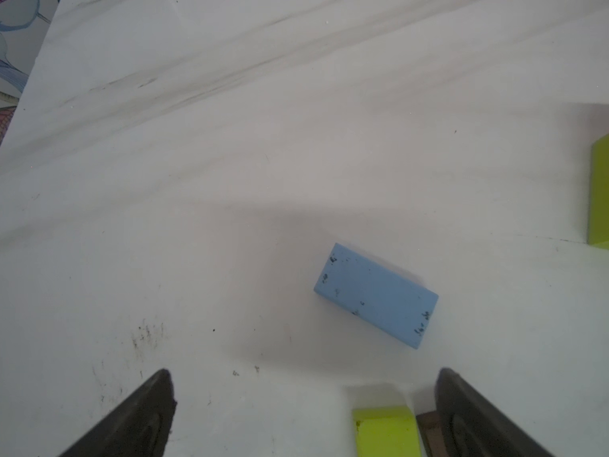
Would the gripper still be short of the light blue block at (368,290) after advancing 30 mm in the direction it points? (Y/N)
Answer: Y
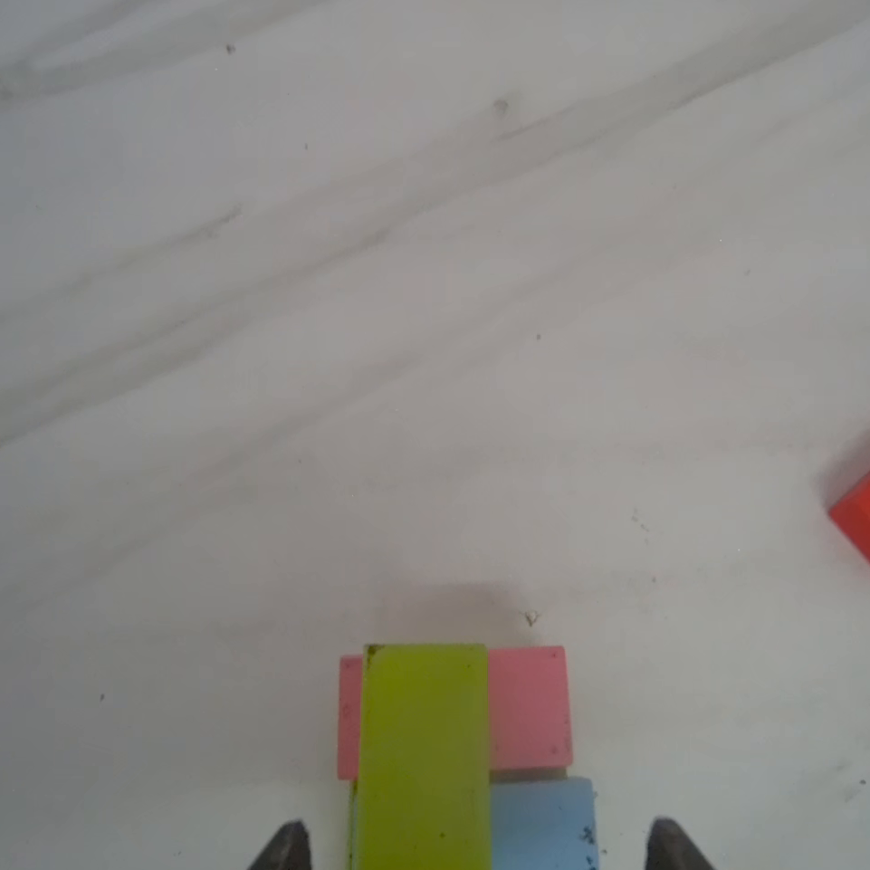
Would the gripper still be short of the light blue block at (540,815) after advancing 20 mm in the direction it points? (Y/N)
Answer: Y
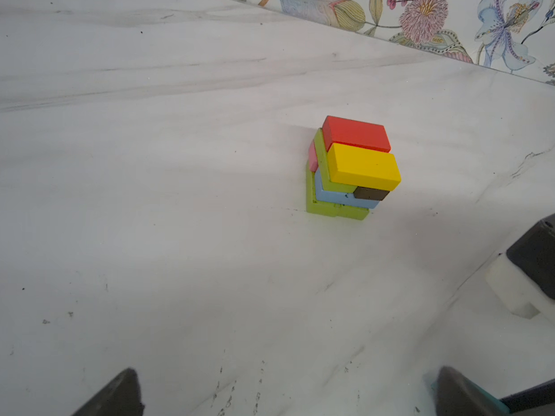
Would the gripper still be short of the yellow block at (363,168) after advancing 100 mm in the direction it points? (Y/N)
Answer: Y
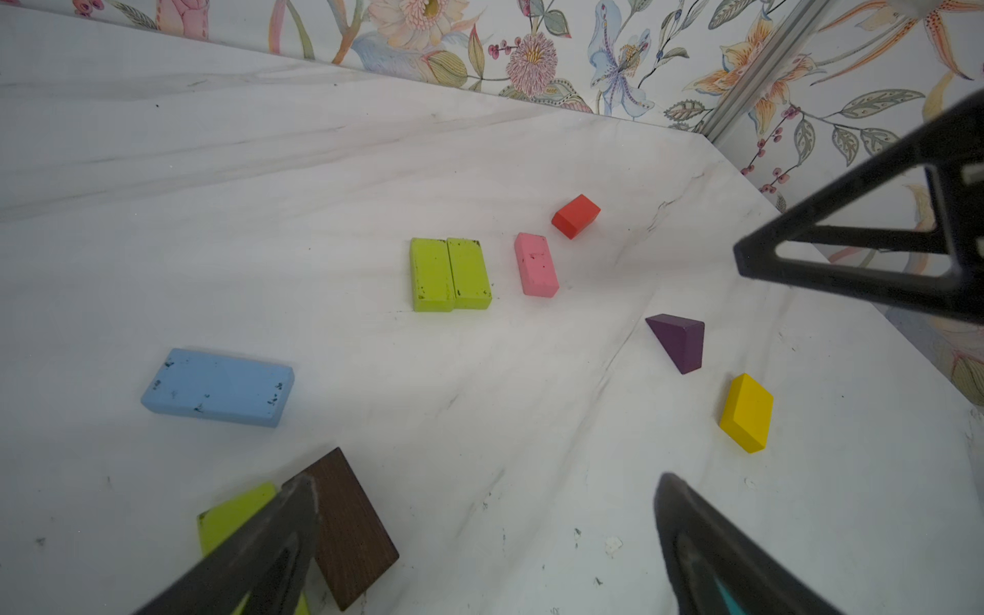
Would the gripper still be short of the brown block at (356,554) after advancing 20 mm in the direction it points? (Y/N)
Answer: Y
